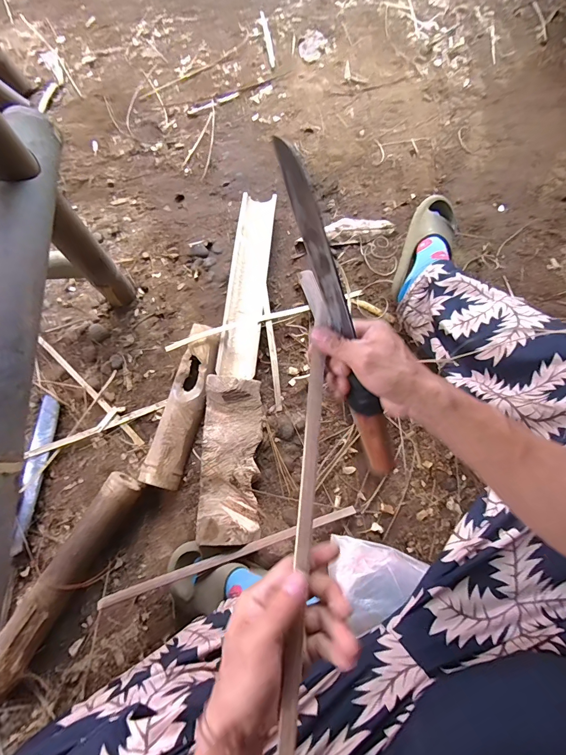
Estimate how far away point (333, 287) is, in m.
0.346
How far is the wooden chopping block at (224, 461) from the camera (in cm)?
67.2
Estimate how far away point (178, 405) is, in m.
0.685
